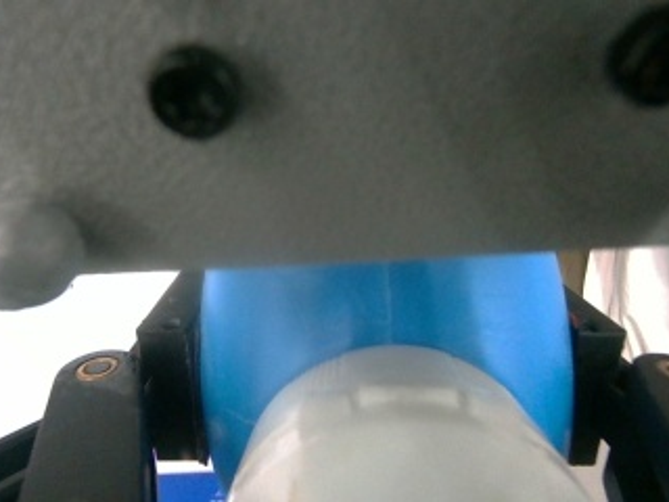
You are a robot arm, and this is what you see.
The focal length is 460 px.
depth at the blue shoulder @ (383, 335) ... 68 mm
depth at pixel (358, 369) ... 64 mm
depth at pixel (364, 358) ... 66 mm
depth at pixel (590, 381) ... 79 mm
depth at pixel (208, 385) ... 74 mm
depth at pixel (486, 337) ... 69 mm
direct distance the blue shoulder @ (383, 335)–pixel (364, 358) ... 5 mm
